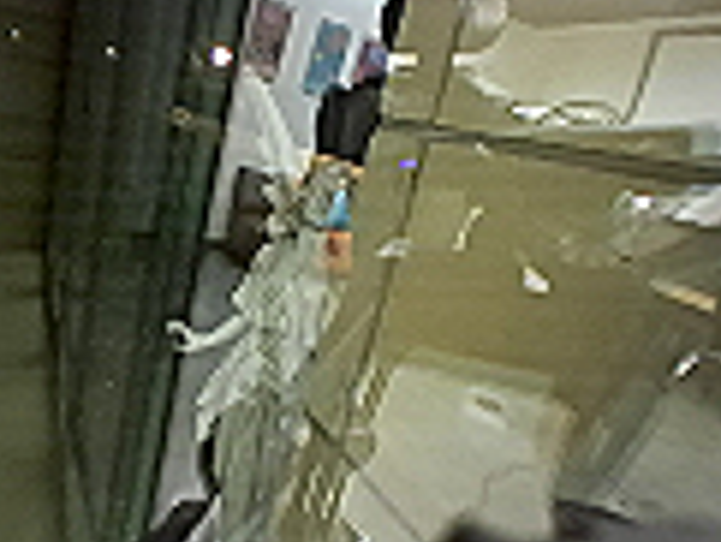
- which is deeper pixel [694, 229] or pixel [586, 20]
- Pixel [586, 20].
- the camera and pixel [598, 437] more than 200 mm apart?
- Yes.
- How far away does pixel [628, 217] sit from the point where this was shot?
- 280 mm.
